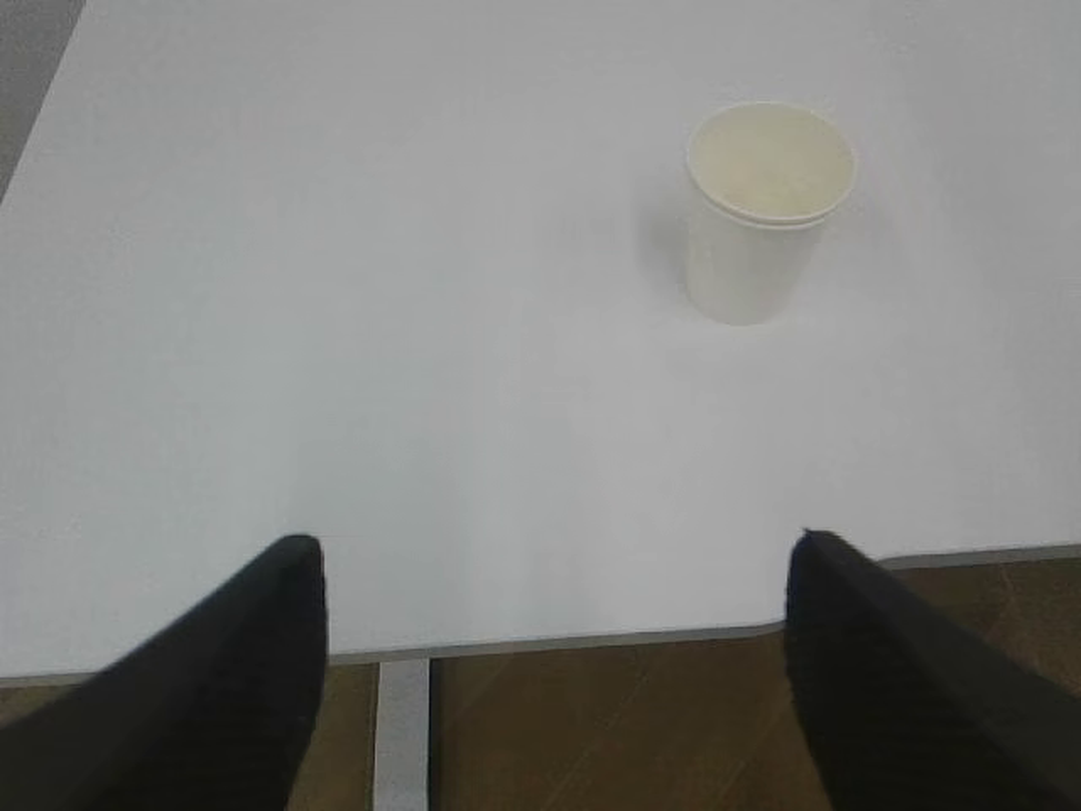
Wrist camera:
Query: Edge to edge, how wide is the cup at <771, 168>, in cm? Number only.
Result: 6
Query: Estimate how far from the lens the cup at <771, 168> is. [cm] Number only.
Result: 41
